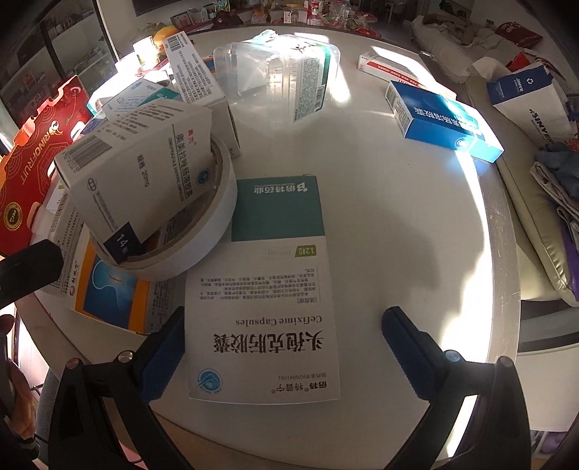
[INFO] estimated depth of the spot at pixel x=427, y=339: 73 millimeters
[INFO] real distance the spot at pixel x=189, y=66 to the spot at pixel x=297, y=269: 148 millimeters
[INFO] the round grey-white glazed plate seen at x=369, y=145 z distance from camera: not in the image
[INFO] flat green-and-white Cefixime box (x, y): x=264, y=307
